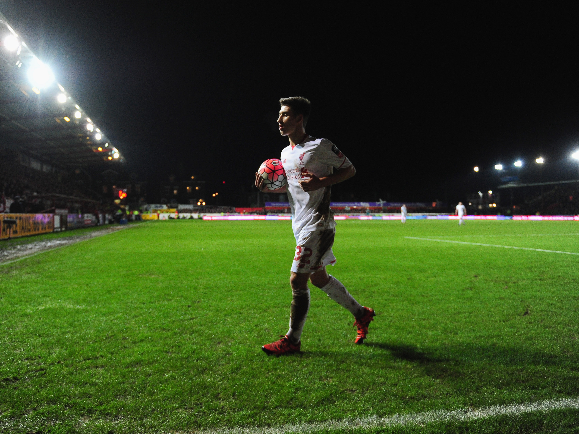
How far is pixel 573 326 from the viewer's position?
3788mm

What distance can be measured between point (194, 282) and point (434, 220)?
140ft

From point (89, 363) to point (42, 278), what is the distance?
4796 millimetres

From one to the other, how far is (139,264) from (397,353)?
707 cm

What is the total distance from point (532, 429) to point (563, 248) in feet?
38.4

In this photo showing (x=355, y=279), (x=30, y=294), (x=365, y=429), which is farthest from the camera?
(x=355, y=279)

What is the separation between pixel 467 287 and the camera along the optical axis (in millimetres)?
5887

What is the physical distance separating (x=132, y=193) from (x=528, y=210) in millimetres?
75592

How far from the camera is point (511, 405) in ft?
7.34

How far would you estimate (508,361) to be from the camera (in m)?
2.92

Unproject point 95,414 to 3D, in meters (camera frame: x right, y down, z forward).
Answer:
(-1.18, 1.20, 2.15)

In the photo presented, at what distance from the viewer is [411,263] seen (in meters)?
8.47

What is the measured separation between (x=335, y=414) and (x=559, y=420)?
129cm

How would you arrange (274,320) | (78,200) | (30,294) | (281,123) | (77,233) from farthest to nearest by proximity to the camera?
1. (78,200)
2. (77,233)
3. (30,294)
4. (274,320)
5. (281,123)

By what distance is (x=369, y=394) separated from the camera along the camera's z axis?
7.78ft

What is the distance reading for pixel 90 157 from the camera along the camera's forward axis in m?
41.0

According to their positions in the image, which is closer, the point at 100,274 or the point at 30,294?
the point at 30,294

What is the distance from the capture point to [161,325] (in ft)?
12.9

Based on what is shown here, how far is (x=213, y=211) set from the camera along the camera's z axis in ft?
189

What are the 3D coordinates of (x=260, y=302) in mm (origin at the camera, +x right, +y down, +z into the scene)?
(-410, 1196, 4974)

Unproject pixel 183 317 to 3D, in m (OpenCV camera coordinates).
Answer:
(-1.27, 1.20, 4.24)

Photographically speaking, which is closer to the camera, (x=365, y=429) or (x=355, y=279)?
(x=365, y=429)

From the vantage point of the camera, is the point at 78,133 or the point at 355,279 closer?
the point at 355,279
